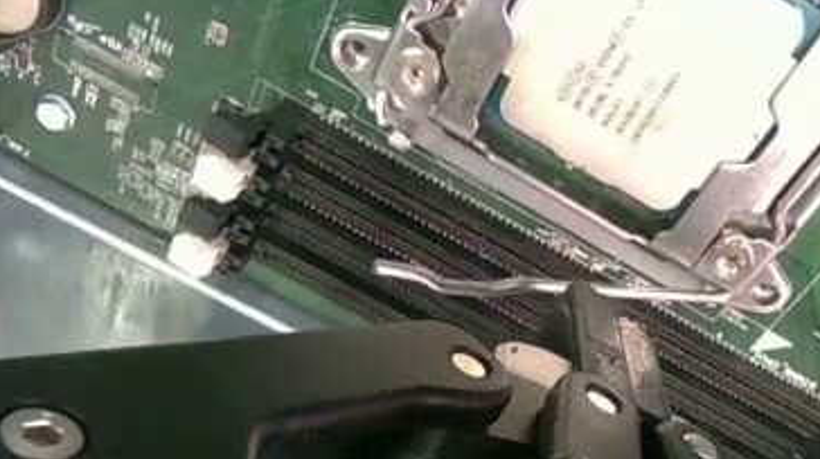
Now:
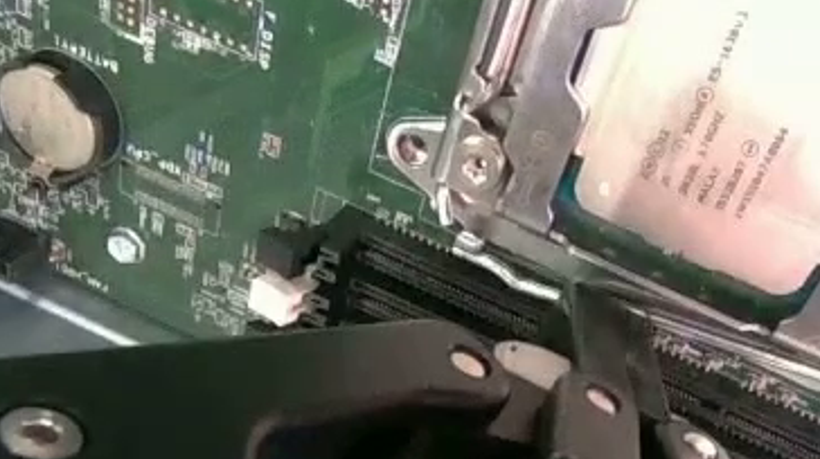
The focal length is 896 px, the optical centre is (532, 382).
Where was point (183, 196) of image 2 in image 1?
[121, 72]
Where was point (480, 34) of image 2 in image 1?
out of view
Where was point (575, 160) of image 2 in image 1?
[503, 79]
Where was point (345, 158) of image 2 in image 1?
[289, 54]
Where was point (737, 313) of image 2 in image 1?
[623, 224]
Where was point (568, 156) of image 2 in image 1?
[497, 75]
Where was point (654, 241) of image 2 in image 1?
[562, 155]
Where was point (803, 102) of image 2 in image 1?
[694, 53]
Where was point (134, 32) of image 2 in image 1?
out of view
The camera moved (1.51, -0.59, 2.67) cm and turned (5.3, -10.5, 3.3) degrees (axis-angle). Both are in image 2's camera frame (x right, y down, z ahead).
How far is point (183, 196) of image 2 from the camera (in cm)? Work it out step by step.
Same point in image 1: (121, 72)
Lens distortion: small
Corrected for the turn = (121, 72) rotated by (-5.3, 10.5, -3.3) degrees = (301, 196)
Shift in x = 301 − 183 = 118 px
Pixels from centre = 301 − 532 = -231 px
Depth = (focal length × move right − pixels from centre × move ahead) ÷ shift = (896 × 1.51 − (-231) × 2.67) ÷ 118 = (1352.96 − (-616.77)) ÷ 118 = 1969.73 ÷ 118 = 16.7 cm
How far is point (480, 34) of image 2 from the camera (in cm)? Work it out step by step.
Same point in image 1: out of view, so can't triangulate
Depth ≈ 13.2 cm
